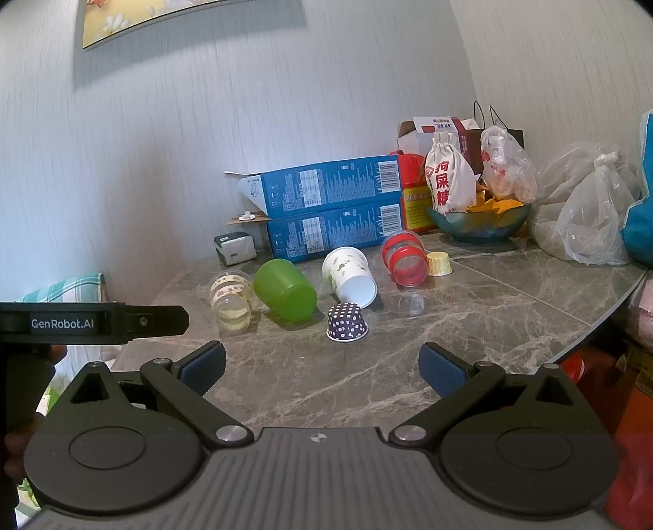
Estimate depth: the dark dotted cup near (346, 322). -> 0.327 m.
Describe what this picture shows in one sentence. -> A black gripper faces a grey marbled table holding several small cups, with blue cardboard boxes, a bowl and plastic bags near the wall behind them.
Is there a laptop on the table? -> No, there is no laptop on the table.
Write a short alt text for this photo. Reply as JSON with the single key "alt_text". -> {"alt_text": "A black gripper in front of a grey marbled table with assorted cups, blue boxes and plastic bags"}
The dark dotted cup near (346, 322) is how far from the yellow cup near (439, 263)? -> 0.209 m.
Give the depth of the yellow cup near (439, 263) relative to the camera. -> 0.450 m.
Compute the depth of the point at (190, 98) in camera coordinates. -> 0.704 m.
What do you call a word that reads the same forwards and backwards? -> A word that reads the same in both directions is called a palindrome.
